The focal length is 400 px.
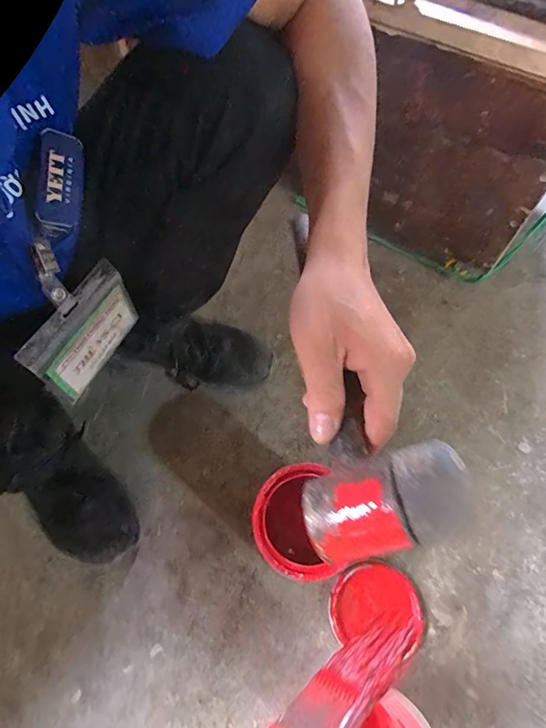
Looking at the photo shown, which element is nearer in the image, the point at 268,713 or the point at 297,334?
the point at 297,334

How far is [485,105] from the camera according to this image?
0.47 metres

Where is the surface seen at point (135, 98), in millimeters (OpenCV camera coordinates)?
(-93, -178, 268)

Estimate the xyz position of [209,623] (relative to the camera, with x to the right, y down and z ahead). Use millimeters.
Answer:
(-71, 293, 451)

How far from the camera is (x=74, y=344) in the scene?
31.0 cm

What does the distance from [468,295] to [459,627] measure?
0.47m

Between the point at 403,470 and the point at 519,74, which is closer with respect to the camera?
the point at 403,470

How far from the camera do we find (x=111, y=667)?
425 mm

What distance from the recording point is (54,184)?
23.3 centimetres

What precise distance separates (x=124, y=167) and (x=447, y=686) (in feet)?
1.92

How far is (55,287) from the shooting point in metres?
0.28

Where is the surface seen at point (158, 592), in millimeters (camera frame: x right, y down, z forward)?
(-132, 264, 462)

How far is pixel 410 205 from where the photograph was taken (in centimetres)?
62.3

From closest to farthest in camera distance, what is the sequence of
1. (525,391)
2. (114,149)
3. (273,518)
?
(114,149) < (273,518) < (525,391)

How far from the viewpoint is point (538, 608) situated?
0.45 m

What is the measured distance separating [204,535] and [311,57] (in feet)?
1.60

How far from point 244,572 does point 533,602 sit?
0.33 meters

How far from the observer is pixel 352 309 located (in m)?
0.23

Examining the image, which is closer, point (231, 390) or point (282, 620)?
point (282, 620)

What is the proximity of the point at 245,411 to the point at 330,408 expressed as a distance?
346 mm

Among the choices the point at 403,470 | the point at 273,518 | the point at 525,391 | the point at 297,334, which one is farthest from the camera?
the point at 525,391

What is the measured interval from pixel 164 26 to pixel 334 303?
0.19 m

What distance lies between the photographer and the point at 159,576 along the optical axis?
472mm
